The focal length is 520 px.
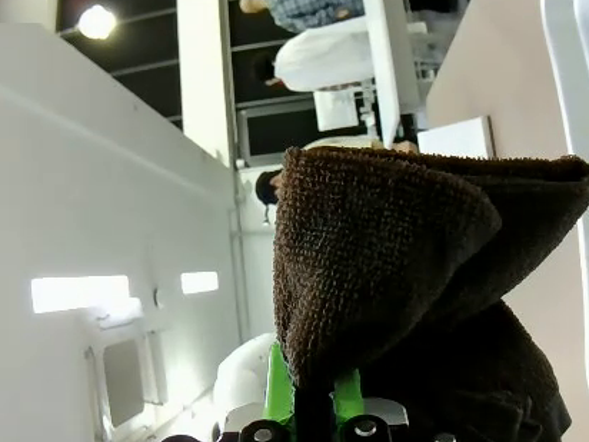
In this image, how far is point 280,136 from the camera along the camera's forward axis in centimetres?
657.5

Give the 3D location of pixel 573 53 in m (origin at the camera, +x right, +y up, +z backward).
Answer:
(0.223, 0.133, -0.361)

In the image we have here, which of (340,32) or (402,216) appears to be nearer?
(402,216)

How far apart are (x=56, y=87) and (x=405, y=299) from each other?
3.121 metres

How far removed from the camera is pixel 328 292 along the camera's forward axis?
119 mm

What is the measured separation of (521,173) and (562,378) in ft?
1.501

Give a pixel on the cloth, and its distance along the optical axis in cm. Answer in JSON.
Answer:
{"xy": [409, 279], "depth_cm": 11.8}

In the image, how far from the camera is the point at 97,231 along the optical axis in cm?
315.1

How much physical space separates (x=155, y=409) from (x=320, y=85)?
2.904 m

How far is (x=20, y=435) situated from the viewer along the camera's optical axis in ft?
6.675

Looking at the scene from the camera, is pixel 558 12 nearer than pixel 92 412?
Yes

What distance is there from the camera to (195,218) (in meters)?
5.156

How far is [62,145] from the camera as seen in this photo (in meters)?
2.810

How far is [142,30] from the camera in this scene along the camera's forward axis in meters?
5.951

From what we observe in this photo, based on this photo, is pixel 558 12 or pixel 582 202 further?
pixel 558 12

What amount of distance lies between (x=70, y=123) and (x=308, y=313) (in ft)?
10.416

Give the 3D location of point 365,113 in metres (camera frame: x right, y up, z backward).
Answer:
(0.796, 1.205, -5.750)

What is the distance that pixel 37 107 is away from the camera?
8.435 feet
